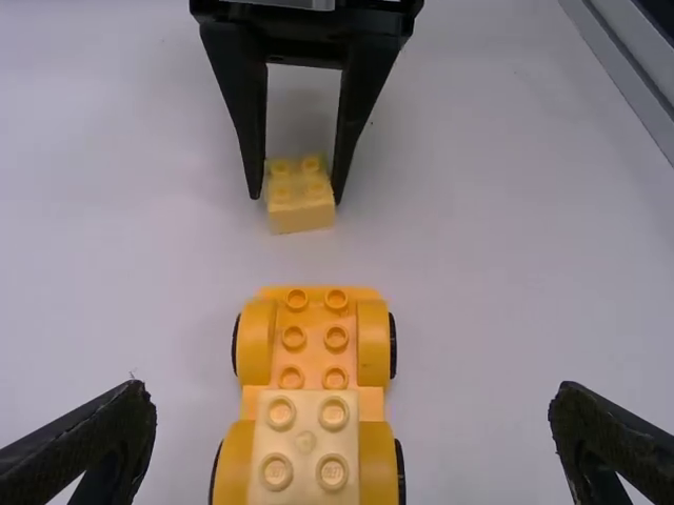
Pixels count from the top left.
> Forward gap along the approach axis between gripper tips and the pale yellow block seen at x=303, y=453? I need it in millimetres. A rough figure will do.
The pale yellow block seen at x=303, y=453: 12 mm.
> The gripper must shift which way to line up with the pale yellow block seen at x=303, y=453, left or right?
For the pale yellow block seen at x=303, y=453, it's left.
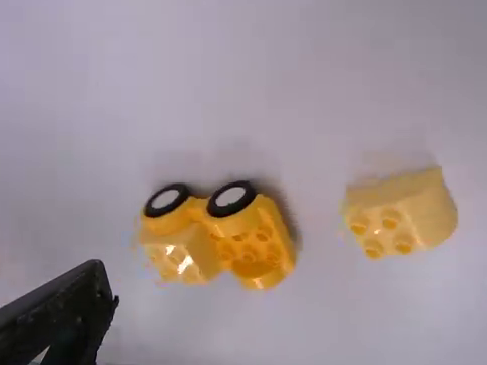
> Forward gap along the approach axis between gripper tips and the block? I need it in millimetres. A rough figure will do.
The block: 75 mm.
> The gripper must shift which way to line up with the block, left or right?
For the block, it's right.
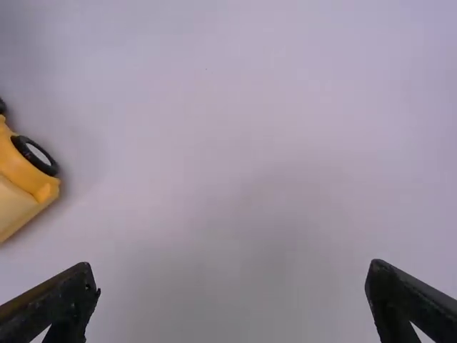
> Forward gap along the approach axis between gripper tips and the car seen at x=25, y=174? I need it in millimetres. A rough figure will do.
The car seen at x=25, y=174: 49 mm.
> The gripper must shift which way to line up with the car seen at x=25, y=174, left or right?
For the car seen at x=25, y=174, it's left.
